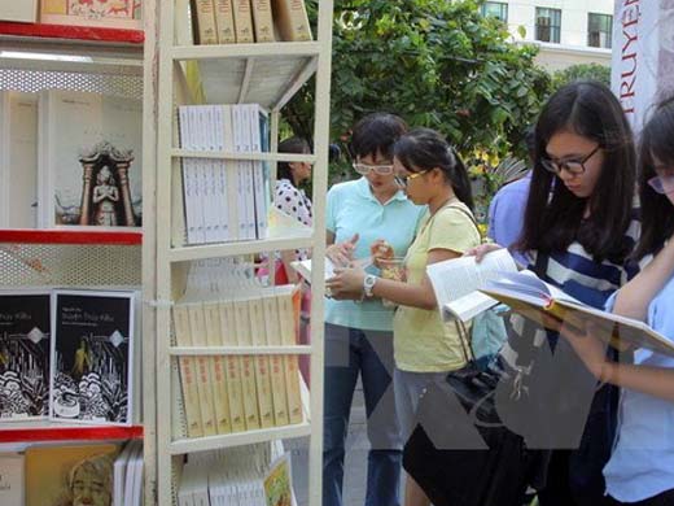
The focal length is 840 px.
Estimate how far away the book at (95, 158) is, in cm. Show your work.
Endpoints: (86, 92), (86, 226)
Actual span ≈ 30.1 cm
Apparent span = 226 - 92 = 134 px
Depth = focal length * actual span / apparent span = 840 * 30.1 / 134 = 188.7 cm
